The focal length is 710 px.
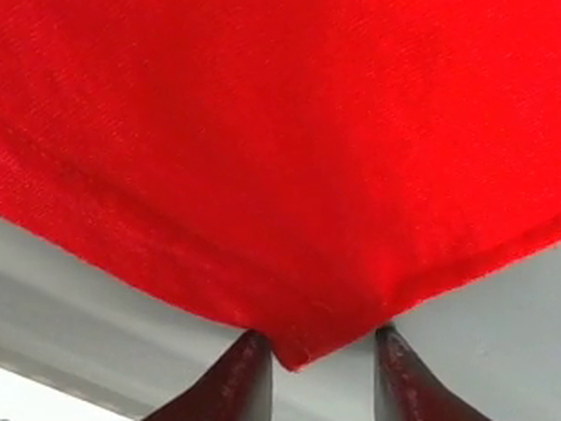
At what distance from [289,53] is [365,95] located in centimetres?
1.2

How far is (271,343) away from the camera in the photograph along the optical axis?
150 mm

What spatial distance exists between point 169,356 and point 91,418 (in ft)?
0.098

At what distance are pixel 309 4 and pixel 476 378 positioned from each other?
0.332 ft

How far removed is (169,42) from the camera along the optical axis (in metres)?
0.092

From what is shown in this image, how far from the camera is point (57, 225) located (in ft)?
0.408

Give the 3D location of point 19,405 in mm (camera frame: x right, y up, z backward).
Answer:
(-60, -45, -162)

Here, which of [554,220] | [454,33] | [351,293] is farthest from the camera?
[351,293]

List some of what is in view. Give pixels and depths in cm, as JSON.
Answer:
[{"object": "red t-shirt", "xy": [307, 93], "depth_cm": 9.6}]

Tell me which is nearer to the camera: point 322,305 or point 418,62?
point 418,62

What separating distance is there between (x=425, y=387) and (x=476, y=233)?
0.027 m

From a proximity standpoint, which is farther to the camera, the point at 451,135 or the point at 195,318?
the point at 195,318

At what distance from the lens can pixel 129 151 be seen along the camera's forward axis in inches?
4.30

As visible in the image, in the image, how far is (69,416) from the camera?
16.9cm

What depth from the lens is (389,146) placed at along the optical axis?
10.1 cm

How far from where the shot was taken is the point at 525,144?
98mm

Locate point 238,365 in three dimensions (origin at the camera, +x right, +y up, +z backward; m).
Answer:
(-0.007, -0.026, -0.119)

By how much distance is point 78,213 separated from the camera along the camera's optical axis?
0.122m
